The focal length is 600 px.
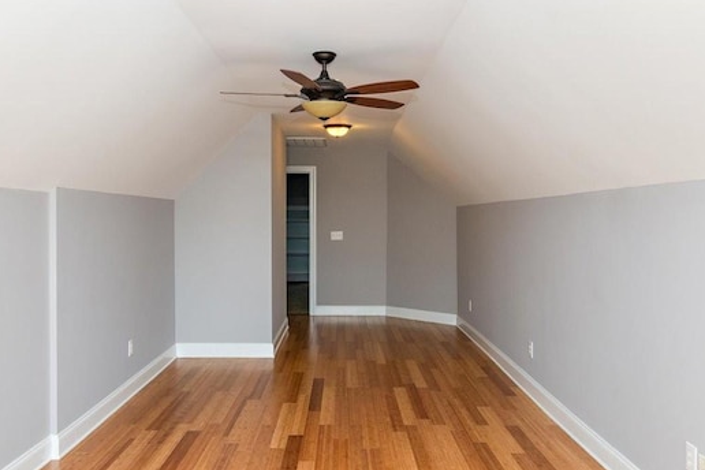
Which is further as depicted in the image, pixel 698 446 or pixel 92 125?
pixel 92 125

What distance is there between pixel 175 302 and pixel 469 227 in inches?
129

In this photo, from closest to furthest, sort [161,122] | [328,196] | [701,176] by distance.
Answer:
1. [701,176]
2. [161,122]
3. [328,196]

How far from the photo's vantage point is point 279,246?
21.0ft

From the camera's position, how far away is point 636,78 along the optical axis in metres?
2.22

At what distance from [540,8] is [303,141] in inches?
208

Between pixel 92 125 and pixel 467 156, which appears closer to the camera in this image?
pixel 92 125

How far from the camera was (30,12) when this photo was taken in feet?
6.61

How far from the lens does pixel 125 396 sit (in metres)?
4.42

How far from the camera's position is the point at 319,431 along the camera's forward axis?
3.83 meters

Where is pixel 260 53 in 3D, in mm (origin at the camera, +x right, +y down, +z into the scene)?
(-569, -1116, 3676)

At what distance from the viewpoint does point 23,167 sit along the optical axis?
9.43 feet

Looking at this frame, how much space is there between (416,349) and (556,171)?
120 inches

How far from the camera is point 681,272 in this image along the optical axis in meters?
2.61

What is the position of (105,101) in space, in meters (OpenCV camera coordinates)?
(-1.25, -0.68, 3.02)

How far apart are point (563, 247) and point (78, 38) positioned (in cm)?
305

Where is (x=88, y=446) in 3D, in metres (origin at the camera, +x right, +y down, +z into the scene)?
(-1.57, 1.25, 3.57)

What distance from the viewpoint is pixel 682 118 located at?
219 cm

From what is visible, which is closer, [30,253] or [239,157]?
[30,253]

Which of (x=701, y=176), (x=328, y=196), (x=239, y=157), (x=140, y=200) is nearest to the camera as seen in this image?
(x=701, y=176)

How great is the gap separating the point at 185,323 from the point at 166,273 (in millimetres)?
588

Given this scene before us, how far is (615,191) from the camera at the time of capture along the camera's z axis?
10.5ft

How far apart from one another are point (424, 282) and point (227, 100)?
406 centimetres
